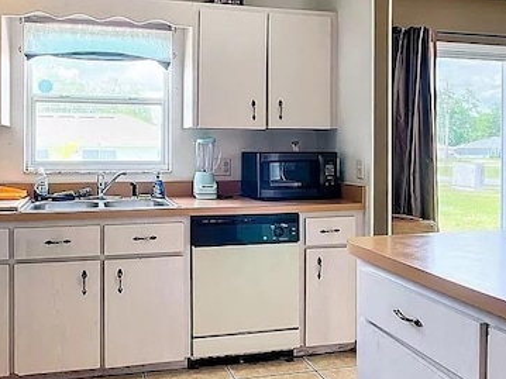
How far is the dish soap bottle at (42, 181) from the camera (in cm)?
291.4
